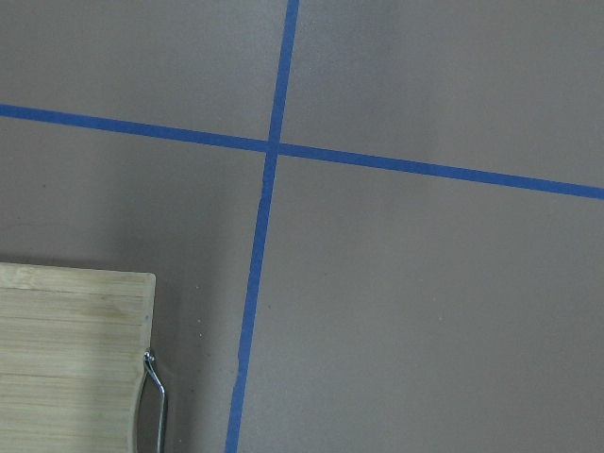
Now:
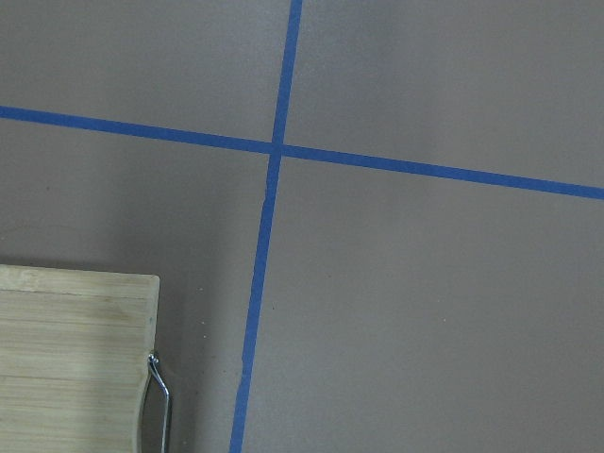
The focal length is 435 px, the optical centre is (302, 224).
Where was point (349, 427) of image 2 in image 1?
[345, 426]
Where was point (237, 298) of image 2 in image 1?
[233, 296]
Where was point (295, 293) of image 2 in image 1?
[291, 291]
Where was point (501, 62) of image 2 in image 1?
[498, 61]
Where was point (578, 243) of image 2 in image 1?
[574, 242]
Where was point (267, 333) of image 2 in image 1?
[263, 331]
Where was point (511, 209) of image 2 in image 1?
[508, 208]
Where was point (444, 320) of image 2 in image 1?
[439, 319]
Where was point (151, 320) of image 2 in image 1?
[147, 318]
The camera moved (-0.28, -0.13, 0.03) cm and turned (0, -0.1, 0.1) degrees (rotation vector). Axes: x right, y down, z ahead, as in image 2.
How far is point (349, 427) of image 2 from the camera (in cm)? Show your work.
Match in image 1: (345, 426)
Lens distortion: small
With the camera's turn undone = (345, 426) rotated by (0, 0.1, -0.1) degrees = (346, 426)
Disparity in x = 346 - 349 = -3 px, too small to triangulate
Estimated depth ≈ 37.4 cm
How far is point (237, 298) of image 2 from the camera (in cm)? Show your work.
Match in image 1: (233, 296)
Lens distortion: small
With the camera's turn undone = (233, 296) rotated by (0, 0.1, -0.1) degrees = (234, 296)
Disparity in x = 234 - 237 = -3 px, too small to triangulate
Estimated depth ≈ 37.4 cm
